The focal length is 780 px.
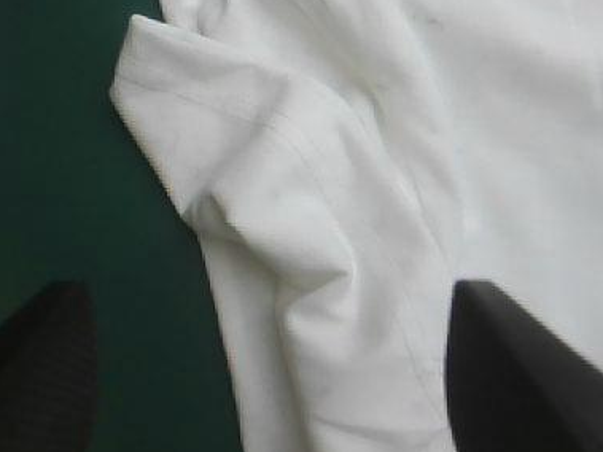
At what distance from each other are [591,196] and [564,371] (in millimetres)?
204

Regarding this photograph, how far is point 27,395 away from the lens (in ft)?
0.304

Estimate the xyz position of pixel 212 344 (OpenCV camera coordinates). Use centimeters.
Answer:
(-3.0, 3.9, 26.8)

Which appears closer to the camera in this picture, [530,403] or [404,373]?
[530,403]

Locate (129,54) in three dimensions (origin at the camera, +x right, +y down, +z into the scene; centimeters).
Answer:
(-6.1, -6.0, 27.2)

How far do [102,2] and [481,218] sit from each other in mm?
158

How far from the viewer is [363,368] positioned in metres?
0.256

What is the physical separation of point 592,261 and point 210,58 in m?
0.150

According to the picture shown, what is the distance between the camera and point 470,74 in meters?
0.286

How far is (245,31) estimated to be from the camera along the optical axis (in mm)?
284

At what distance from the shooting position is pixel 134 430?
0.264 metres

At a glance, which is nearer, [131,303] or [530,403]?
[530,403]

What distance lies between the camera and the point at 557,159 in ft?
0.929

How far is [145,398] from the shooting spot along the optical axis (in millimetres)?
265

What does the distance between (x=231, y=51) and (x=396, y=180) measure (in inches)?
2.96

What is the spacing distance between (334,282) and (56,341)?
17.0 cm

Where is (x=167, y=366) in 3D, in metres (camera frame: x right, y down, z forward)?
(-0.044, 0.046, 0.267)

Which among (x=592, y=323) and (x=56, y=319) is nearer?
(x=56, y=319)

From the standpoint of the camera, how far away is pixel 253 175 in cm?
27.2

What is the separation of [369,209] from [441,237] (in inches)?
1.04

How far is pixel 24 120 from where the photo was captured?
0.902ft
